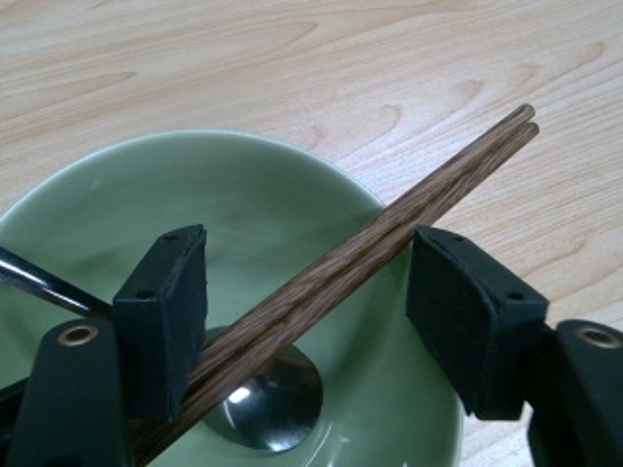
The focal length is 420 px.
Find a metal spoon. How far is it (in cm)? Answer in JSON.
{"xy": [265, 417], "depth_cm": 12.8}
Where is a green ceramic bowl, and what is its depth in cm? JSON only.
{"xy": [279, 207], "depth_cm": 13.0}
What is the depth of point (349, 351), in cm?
13.9
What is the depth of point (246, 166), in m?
0.121
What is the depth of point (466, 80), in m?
0.219
